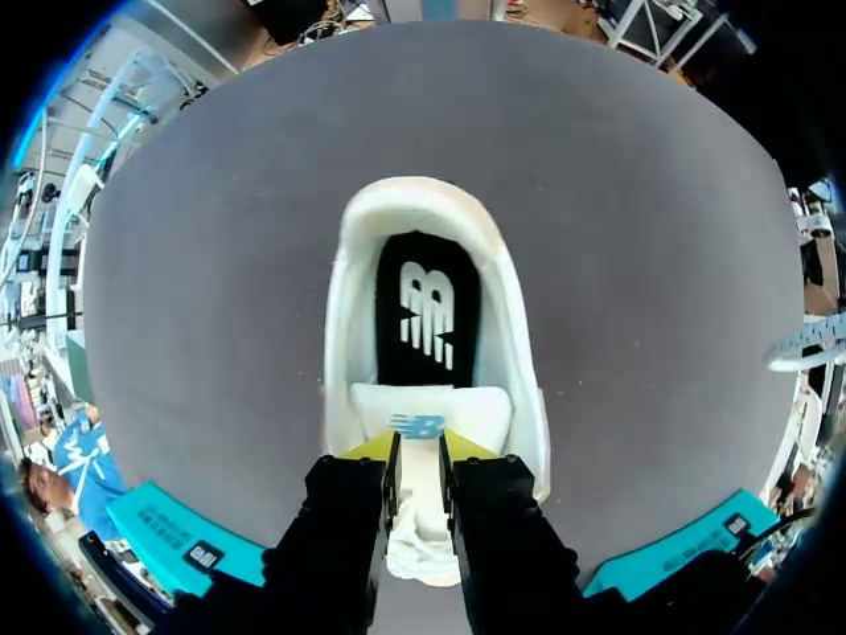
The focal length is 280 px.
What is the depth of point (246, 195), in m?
0.206
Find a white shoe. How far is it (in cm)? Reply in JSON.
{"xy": [427, 353], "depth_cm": 15.5}
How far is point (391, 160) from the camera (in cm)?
19.0
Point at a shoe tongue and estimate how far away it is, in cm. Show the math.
Pixel: (418, 410)
Edges: (430, 438), (431, 386)
Size in the image = √((431 - 430)² + (438 - 386)²) = 52 px
Actual size ≈ 2.2 cm
Distance from the camera = focal length · actual size / size in the image = 280 · 2.2 / 52 = 11.8 cm
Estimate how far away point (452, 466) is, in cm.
8.3
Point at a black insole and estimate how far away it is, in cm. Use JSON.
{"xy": [427, 277], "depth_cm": 15.0}
